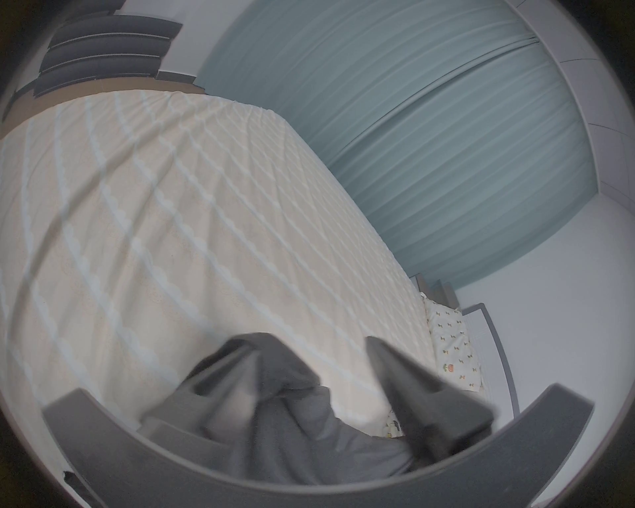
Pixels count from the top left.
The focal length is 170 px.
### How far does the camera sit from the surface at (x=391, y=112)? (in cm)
Roughly 88.9 cm

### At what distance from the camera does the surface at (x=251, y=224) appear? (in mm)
Roughly 325 mm

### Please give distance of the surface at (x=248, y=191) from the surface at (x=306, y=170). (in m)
Roughly 0.405 m

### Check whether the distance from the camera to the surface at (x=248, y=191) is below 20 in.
Yes

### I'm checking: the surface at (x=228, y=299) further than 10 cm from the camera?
Yes

